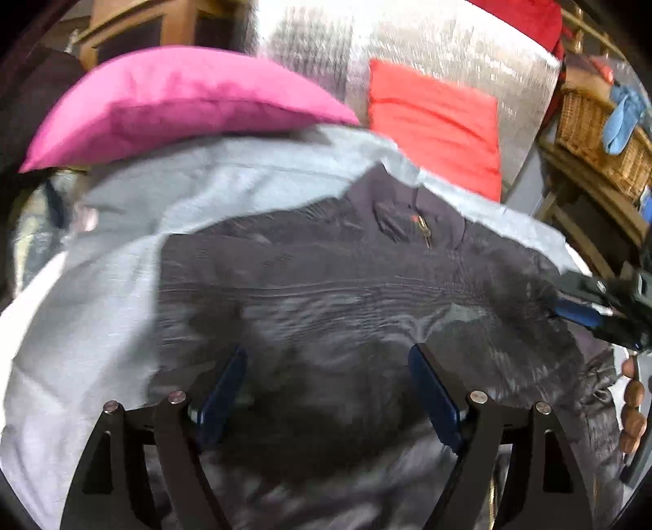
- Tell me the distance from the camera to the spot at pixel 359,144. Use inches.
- 13 inches
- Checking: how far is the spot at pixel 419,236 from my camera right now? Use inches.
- 10 inches
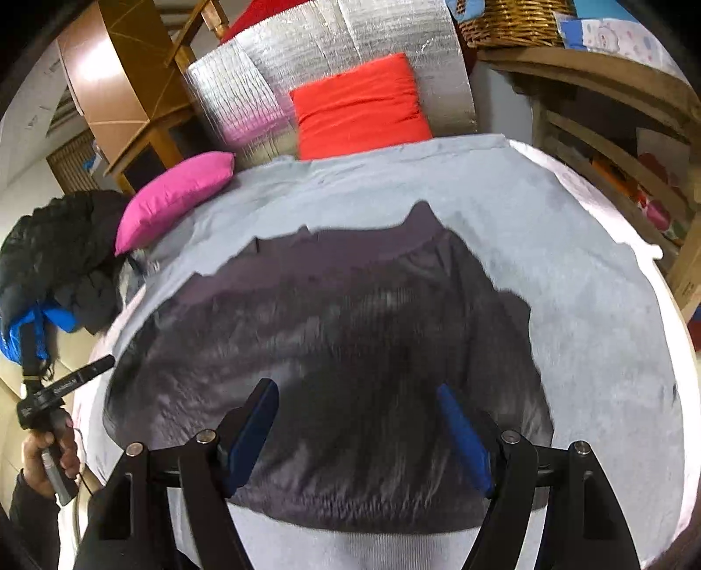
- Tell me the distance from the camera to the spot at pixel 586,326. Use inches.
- 7 inches
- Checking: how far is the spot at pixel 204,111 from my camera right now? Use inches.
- 28 inches
